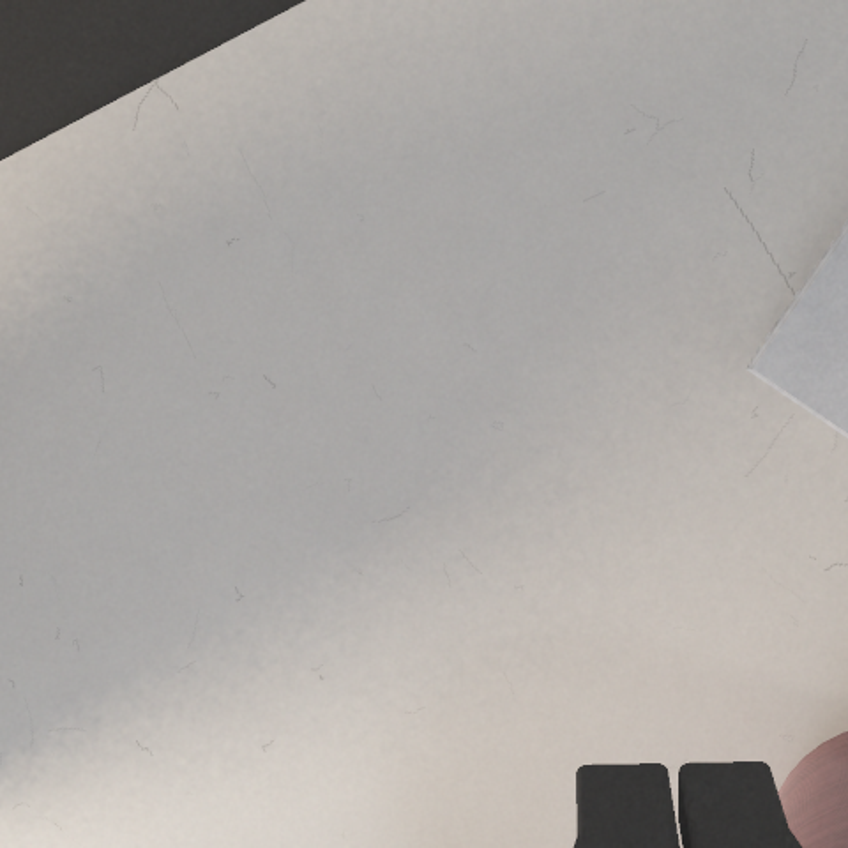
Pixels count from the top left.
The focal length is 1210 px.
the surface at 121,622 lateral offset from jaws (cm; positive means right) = -10.7
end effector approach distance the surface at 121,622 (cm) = 13.2
